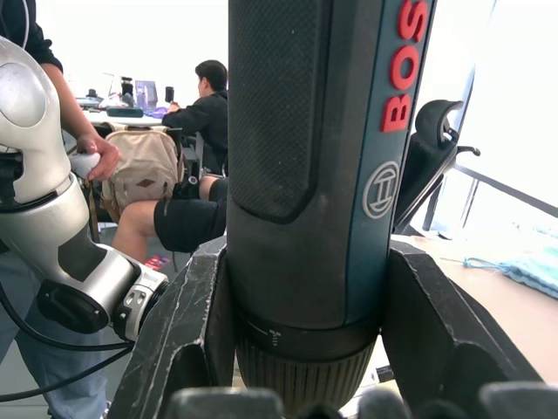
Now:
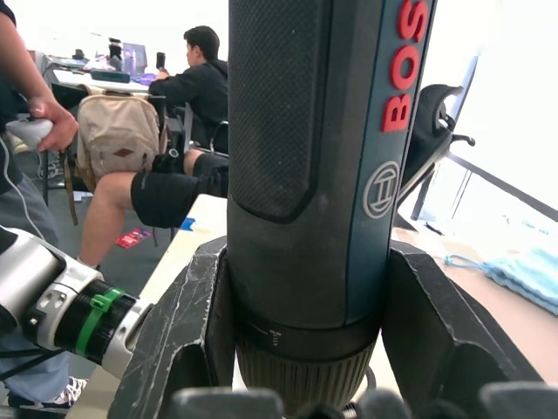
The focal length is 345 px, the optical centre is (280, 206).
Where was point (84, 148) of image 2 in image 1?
[108, 181]
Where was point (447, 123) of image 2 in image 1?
[451, 136]
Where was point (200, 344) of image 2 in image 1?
on the gripper
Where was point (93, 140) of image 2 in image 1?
[118, 172]
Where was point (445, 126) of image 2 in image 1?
[450, 138]
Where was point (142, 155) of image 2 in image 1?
[163, 184]
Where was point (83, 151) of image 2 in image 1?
[108, 184]
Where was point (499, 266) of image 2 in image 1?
[515, 265]
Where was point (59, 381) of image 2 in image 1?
[98, 406]
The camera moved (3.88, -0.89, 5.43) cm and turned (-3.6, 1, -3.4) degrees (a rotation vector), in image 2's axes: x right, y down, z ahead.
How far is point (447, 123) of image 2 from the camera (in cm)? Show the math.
In image 1: (451, 136)
Lens distortion: small
Corrected for the turn = (451, 136) rotated by (3.6, -1, 3.4) degrees = (450, 124)
Shift in x = 450 - 447 = 3 px, too small to triangulate
Depth by eye ≈ 112.8 cm
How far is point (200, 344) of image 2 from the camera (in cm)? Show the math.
In image 1: it moves with the camera, so can't triangulate
Depth by eye ≈ 5.7 cm
